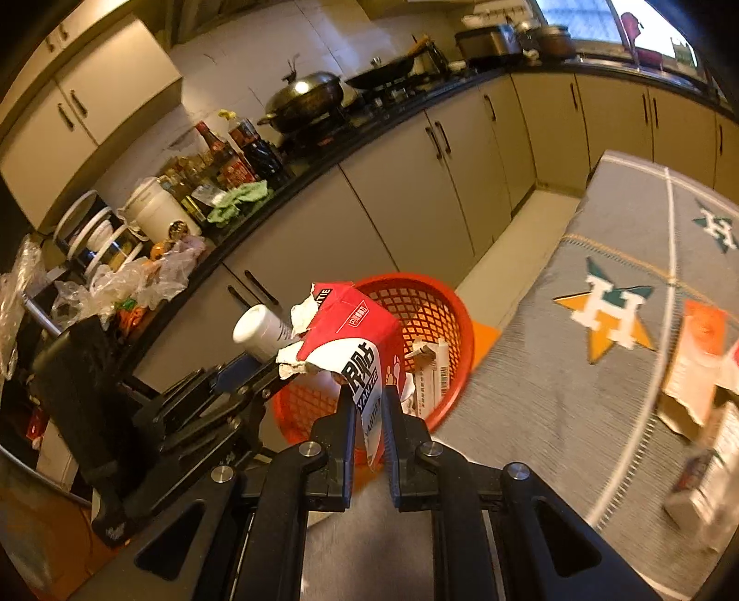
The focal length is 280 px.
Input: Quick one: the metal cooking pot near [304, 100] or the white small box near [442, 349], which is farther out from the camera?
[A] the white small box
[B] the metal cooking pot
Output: B
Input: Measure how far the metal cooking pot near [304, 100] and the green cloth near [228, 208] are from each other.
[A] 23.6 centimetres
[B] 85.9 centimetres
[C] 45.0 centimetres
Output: C
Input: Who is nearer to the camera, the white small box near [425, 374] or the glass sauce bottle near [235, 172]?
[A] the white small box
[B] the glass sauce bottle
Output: A
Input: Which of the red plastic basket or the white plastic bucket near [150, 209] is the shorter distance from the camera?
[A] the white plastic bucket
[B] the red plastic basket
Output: B
